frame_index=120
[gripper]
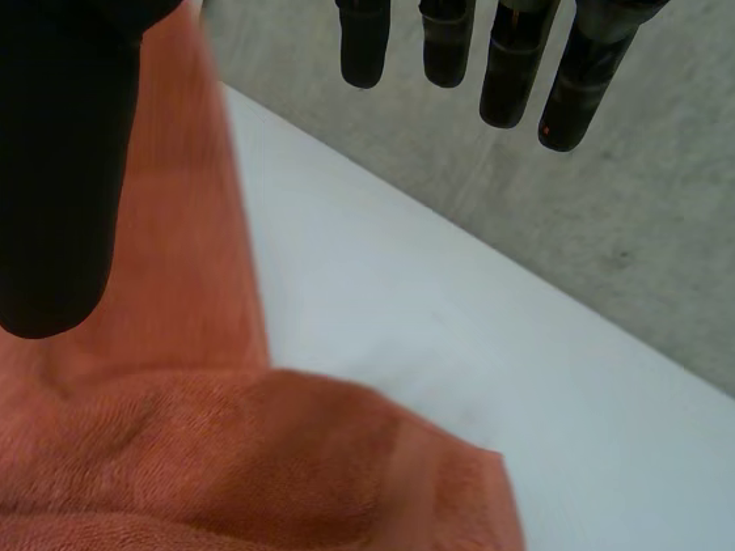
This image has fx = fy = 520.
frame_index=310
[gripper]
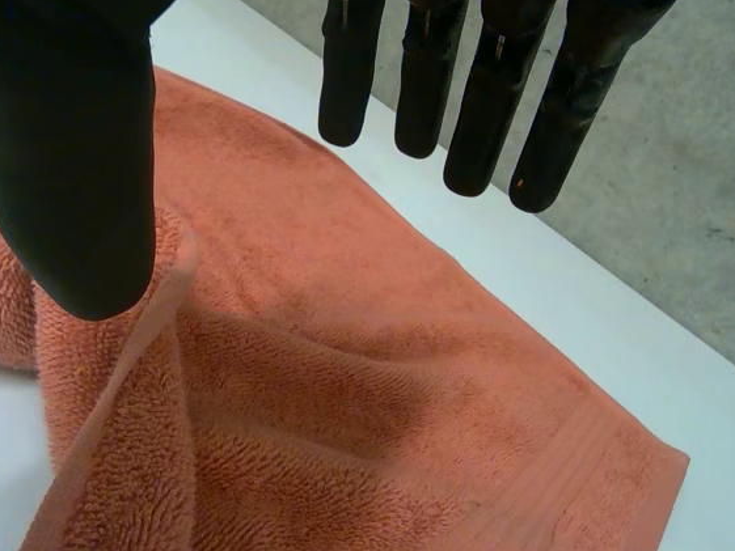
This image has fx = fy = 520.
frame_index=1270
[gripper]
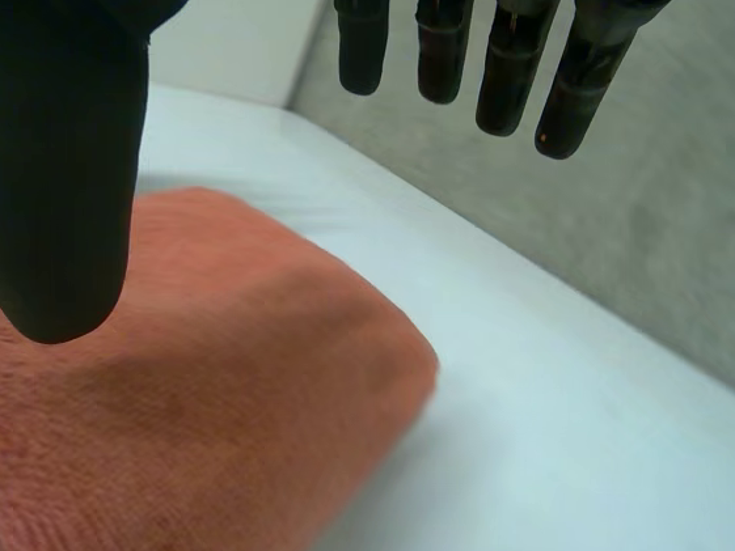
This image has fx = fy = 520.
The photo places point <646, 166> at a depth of 58.9 cm.
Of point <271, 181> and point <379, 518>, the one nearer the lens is point <379, 518>.
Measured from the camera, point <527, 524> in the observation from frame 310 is 23.6 cm away.
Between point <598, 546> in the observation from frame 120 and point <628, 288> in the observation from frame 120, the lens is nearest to point <598, 546> in the observation from frame 120.
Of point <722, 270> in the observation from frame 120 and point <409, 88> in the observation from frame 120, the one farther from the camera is point <409, 88> in the observation from frame 120.
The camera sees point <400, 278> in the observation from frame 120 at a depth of 50.5 cm.
